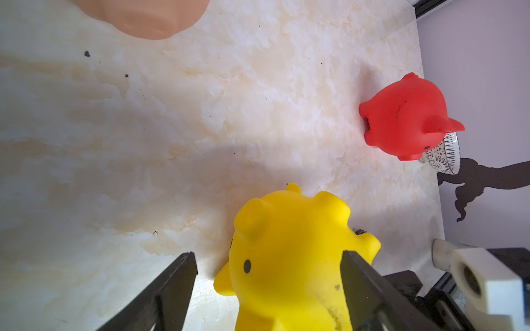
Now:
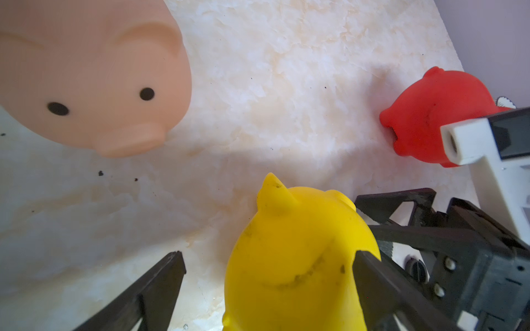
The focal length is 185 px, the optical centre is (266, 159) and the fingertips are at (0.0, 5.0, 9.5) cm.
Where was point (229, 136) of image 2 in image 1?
[229, 71]
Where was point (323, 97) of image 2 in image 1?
[318, 71]
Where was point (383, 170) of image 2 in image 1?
[353, 152]
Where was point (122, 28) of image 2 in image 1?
out of view
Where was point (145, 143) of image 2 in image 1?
[156, 20]
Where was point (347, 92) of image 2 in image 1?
[338, 75]
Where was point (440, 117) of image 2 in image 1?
[408, 113]
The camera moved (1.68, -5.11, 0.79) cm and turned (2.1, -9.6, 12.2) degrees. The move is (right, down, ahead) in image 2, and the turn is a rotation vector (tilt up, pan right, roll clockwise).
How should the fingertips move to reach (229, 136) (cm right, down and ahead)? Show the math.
Same point in image 1: (229, 71)
Lens distortion: small, but non-square pixels can throw off triangulation
Depth by eye ~ 19.9 cm
Right of the camera ~ -4.0 cm
Down from the camera ~ -2.3 cm
Offset = (right, down, depth) - fingertips = (-4.0, -2.3, 19.9) - (0.0, 5.0, 9.5) = (-4.0, -7.3, 10.4) cm
Between the fingers? no
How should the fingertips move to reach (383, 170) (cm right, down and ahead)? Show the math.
Same point in image 1: (353, 152)
Lens distortion: small
Without the rotation = (353, 152) rotated by (-2.1, 9.6, -12.2) degrees = (391, 135)
Parallax in y = 135 - 170 = -35 px
Pixels from centre = 135 - 159 = -24 px
Depth = (focal length * move down - pixels from centre * move ahead) / parallax = (185 * (-5.11) - (-24) * 0.79) / (-35) = (-945.35 - (-18.96)) / (-35) = -926.39 / (-35) = 26.5 cm
Right of the camera = (x - centre x) * depth / focal length = (383 - 266) * 26.5 / 185 = 16.8 cm
Down from the camera = (y - centre y) * depth / focal length = (170 - 159) * 26.5 / 185 = 1.6 cm
Offset = (right, down, depth) - fingertips = (16.8, 1.6, 26.5) - (0.0, 5.0, 9.5) = (16.8, -3.4, 17.0) cm
Between the fingers? no
